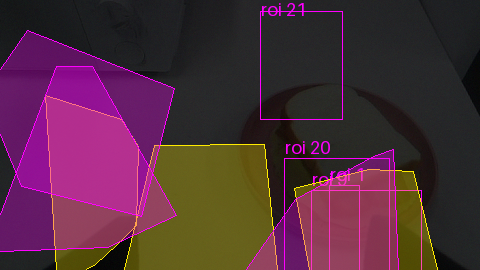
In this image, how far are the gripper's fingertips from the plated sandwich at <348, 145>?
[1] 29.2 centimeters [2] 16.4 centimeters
[1]
